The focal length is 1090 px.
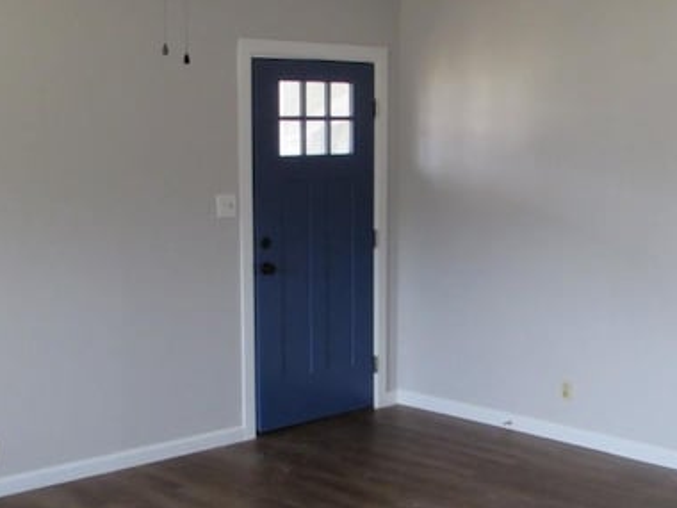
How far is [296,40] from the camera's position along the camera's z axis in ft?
19.5

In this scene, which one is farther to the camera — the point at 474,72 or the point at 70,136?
the point at 474,72

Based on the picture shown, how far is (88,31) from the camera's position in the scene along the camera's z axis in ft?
16.9

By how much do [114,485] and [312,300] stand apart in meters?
1.63

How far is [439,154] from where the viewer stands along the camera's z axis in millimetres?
6388

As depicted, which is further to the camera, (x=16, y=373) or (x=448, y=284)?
(x=448, y=284)

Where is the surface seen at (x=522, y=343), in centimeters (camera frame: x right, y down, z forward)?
(102, 49, 605)

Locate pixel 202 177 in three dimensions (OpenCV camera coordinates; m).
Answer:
(-0.71, -0.40, 5.65)

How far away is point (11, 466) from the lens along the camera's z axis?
16.5 feet

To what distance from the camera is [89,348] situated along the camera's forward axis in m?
5.25

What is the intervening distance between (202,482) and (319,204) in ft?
5.88

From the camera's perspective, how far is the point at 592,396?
575 cm

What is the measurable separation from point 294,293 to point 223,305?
0.49 meters

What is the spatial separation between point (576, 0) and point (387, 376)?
7.99ft

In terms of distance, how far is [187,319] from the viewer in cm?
565

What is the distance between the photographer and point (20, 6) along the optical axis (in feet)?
16.1

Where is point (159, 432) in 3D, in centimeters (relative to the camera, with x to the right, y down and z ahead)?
(-92, 92, 556)

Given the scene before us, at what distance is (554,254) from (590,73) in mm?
951

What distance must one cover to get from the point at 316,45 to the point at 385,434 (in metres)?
2.18

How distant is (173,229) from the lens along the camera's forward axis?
5552mm
